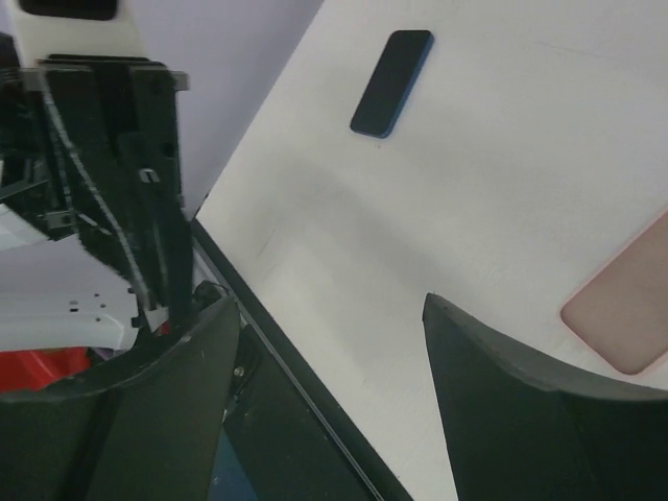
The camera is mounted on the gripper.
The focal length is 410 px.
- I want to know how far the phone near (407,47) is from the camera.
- Roughly 52.3 centimetres.
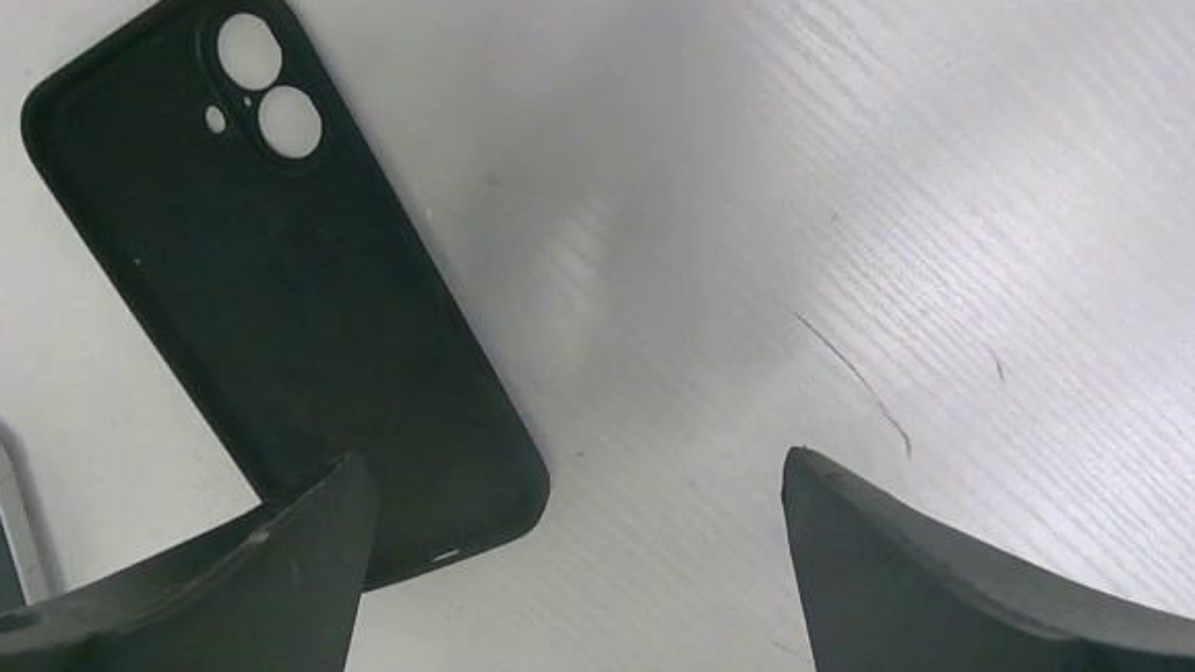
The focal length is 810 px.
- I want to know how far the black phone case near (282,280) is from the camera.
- Roughly 20.3 centimetres.
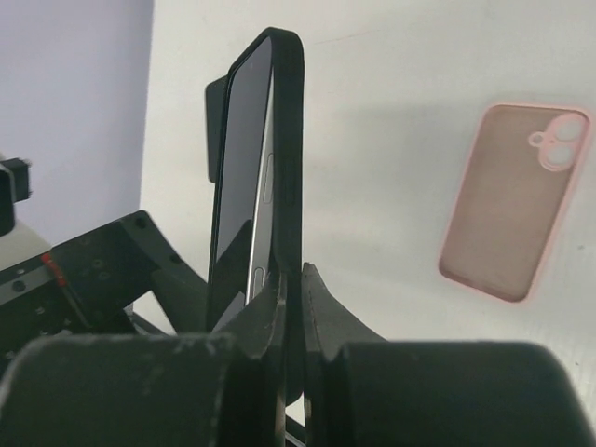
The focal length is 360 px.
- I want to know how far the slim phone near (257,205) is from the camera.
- Roughly 13.4 centimetres.
